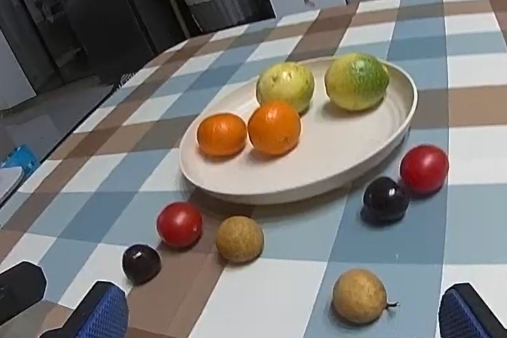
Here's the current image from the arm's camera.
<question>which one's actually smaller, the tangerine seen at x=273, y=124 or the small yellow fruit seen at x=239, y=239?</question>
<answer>the small yellow fruit</answer>
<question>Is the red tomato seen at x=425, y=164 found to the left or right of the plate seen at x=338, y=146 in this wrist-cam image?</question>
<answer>right</answer>
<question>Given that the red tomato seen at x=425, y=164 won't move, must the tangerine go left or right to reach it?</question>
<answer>right</answer>
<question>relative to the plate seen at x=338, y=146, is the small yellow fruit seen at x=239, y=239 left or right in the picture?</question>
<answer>left</answer>
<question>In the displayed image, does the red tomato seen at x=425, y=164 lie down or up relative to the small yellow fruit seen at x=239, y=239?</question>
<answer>up</answer>
